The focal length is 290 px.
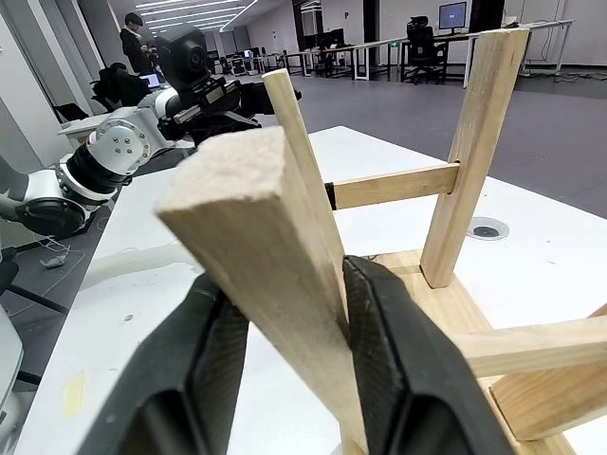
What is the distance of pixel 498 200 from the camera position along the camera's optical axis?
0.45 meters

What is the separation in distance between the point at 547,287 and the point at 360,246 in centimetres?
20.6

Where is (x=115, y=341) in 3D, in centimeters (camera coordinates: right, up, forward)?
(-21.5, -11.2, 33.3)

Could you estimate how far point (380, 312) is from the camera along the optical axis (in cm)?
6.5

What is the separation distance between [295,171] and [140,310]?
384 millimetres

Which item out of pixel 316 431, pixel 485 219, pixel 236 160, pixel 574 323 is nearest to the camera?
pixel 236 160

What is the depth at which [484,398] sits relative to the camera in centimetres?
6.3

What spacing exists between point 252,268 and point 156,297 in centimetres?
37.6

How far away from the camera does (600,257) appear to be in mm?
325

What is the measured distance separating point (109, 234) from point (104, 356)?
0.32 m

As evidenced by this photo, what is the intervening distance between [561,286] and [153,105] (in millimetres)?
499

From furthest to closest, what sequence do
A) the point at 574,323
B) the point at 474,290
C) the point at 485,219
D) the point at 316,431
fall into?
1. the point at 485,219
2. the point at 474,290
3. the point at 316,431
4. the point at 574,323

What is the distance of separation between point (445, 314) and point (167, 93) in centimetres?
39.8

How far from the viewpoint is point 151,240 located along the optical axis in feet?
1.70

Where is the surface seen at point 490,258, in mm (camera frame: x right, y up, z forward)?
(228, -17, 348)

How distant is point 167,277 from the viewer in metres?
0.42

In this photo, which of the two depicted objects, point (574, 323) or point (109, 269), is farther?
point (109, 269)

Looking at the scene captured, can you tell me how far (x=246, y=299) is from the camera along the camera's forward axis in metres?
0.07

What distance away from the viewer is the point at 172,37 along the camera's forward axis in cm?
27.7

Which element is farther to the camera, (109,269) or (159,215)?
(109,269)

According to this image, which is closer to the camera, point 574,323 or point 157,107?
point 574,323

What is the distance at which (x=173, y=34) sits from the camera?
280 mm

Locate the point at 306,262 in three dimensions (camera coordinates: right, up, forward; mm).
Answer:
(1, -4, 69)
